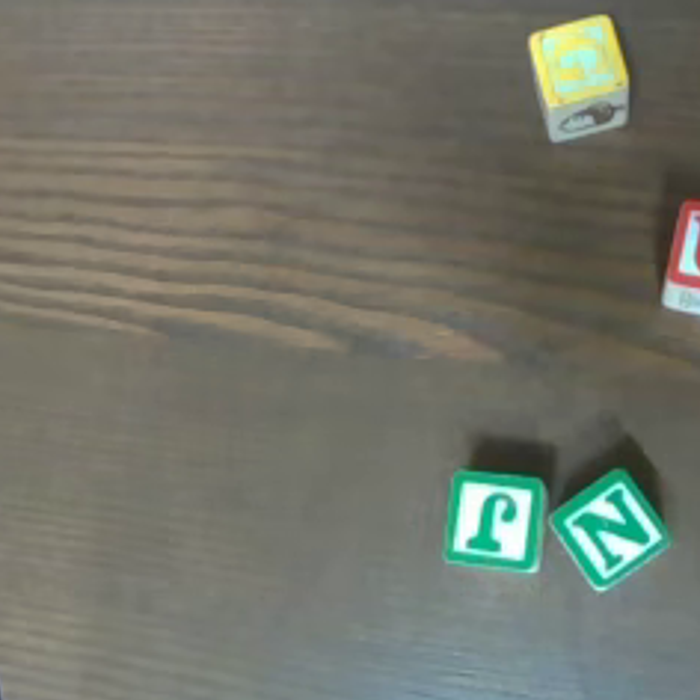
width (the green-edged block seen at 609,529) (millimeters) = 28
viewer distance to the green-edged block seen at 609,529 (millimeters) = 308
